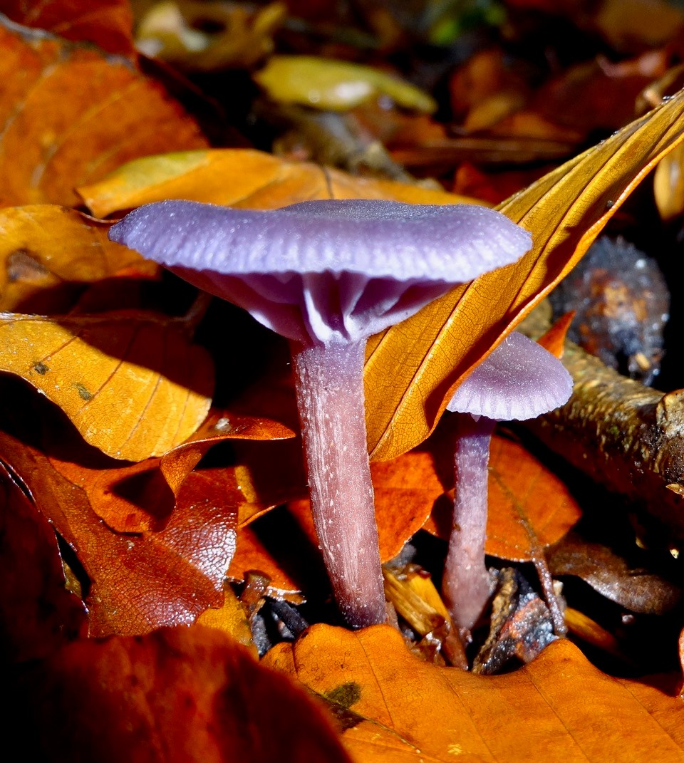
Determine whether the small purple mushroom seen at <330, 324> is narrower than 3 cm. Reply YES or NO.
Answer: NO
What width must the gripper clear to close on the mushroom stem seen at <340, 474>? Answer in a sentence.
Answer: A grasp on the mushroom stem seen at <340, 474> requires a jaw opening of about 0.7 cm.
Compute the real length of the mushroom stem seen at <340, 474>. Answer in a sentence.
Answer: The estimated length of the mushroom stem seen at <340, 474> is 3.0 cm.
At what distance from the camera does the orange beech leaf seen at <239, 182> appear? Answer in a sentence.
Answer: The distance between the lens and the orange beech leaf seen at <239, 182> is 14.8 cm.
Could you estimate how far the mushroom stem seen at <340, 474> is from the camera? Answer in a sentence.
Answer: The mushroom stem seen at <340, 474> lies at roughly 11.1 cm from the camera.
